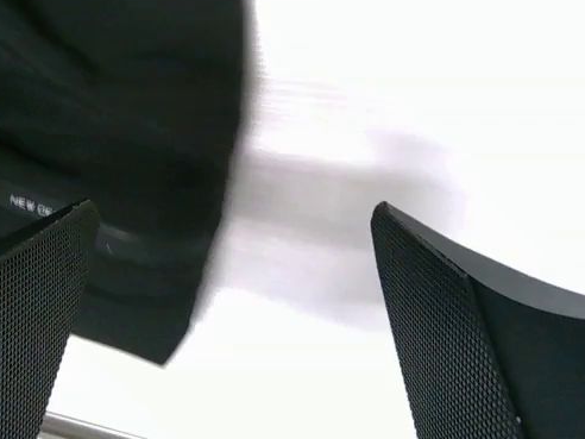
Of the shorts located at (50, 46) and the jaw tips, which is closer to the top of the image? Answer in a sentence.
The shorts located at (50, 46) is nearer the top of the image than the jaw tips.
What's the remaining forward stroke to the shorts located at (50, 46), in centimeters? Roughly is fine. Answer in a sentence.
The forward offset of the shorts located at (50, 46) from the gripper's fingertips along the approach axis is 10 cm.
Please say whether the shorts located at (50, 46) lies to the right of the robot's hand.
No.
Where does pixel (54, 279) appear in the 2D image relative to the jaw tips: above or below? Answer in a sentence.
Pixel (54, 279) appears below the jaw tips in the 2D image.
